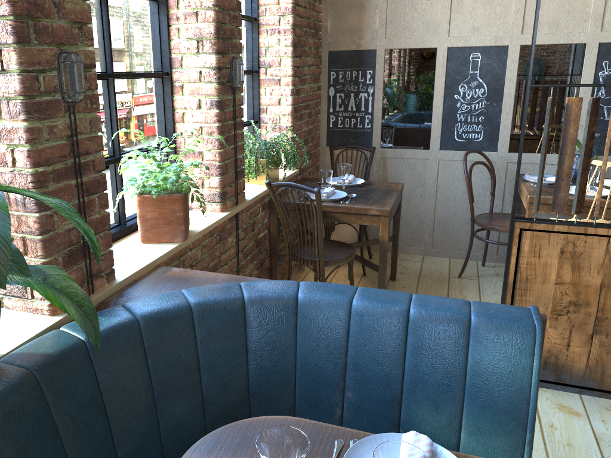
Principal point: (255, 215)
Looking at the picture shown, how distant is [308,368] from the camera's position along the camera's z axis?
1647mm

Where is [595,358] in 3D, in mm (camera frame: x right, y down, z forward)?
(1572, 659, 2426)

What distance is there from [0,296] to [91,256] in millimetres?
289

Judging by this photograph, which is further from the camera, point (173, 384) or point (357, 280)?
point (357, 280)

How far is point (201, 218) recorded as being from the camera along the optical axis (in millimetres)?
2544

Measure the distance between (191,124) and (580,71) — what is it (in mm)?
2829

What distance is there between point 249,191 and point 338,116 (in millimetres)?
1571

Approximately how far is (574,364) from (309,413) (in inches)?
61.3

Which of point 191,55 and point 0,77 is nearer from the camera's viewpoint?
point 0,77

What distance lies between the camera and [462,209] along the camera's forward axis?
416cm

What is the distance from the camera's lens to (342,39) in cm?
415

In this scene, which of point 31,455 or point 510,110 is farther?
point 510,110

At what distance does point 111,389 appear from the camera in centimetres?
145

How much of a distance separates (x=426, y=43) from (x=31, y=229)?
3383mm

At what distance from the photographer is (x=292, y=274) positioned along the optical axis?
3.94 meters

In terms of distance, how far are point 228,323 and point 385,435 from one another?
60 centimetres

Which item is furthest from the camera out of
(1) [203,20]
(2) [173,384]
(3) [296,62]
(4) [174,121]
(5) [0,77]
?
(3) [296,62]

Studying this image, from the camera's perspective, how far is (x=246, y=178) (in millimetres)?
3315

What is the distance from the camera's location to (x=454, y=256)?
168 inches

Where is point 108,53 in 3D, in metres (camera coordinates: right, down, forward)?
(-0.59, -0.65, 2.12)

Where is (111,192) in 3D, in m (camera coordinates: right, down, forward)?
(-0.61, -0.10, 2.24)

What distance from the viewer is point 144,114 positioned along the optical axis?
2.43 m

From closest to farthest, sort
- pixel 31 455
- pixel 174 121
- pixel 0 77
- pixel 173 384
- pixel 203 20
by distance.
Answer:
1. pixel 31 455
2. pixel 0 77
3. pixel 173 384
4. pixel 203 20
5. pixel 174 121
